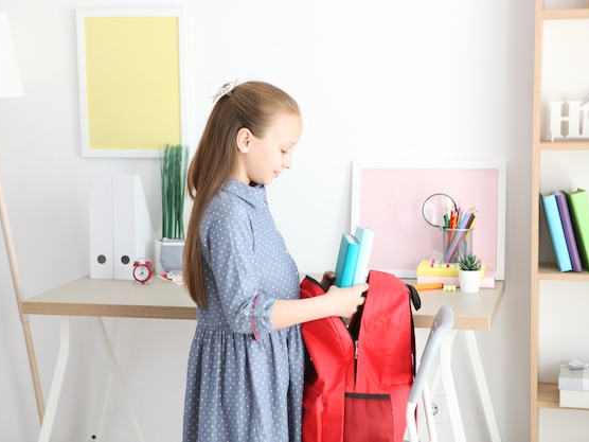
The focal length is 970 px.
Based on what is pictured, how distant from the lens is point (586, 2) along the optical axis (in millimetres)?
2617

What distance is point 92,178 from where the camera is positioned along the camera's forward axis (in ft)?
9.11

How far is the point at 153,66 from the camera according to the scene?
293 centimetres

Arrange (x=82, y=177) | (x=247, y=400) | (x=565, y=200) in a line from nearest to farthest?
(x=247, y=400), (x=565, y=200), (x=82, y=177)

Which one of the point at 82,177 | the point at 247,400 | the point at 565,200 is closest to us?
the point at 247,400

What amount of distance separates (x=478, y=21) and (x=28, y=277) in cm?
163

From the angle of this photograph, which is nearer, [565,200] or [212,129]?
[212,129]

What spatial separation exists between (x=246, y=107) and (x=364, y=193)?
0.86 metres

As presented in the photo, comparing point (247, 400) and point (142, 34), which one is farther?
point (142, 34)

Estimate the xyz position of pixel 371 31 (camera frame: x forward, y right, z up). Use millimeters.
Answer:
(2784, 221, 545)

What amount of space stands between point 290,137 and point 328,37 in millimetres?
833

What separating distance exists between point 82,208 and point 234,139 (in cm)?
117

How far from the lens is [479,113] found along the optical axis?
2743 mm

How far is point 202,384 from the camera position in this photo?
212 cm

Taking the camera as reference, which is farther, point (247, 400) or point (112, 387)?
point (112, 387)

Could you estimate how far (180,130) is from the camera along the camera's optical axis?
2938 mm

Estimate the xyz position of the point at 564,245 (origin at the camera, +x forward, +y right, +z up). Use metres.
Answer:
(2.56, 0.71, -0.06)

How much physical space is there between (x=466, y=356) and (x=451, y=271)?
388mm

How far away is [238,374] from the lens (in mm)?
2068

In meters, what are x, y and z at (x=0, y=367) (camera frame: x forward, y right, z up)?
(3.23, -0.98, -0.49)

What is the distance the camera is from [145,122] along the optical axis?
9.68 ft

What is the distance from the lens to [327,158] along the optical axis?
113 inches

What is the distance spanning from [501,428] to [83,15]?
1.77 m
